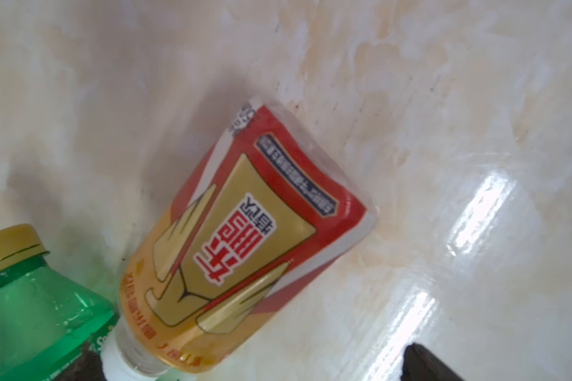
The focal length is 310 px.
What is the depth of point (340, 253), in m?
0.104
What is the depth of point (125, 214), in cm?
17.2
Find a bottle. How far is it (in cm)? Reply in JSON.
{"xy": [266, 214], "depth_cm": 10.2}
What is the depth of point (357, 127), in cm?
14.0
